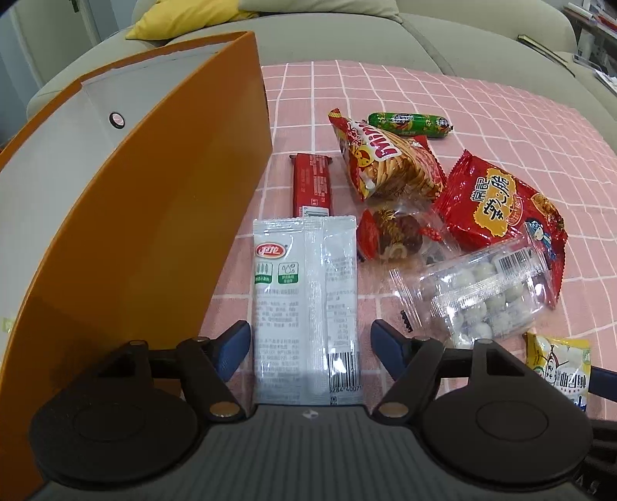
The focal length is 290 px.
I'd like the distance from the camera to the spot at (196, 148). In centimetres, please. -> 12.7
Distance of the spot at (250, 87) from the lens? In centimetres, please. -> 16.9
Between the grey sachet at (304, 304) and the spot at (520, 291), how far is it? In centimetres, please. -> 13.0
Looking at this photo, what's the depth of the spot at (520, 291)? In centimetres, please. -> 13.8
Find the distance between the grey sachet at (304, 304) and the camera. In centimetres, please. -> 15.0
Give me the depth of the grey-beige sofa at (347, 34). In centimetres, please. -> 44.9
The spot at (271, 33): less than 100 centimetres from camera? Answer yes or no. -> yes
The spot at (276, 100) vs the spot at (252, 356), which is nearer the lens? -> spot at (252, 356)
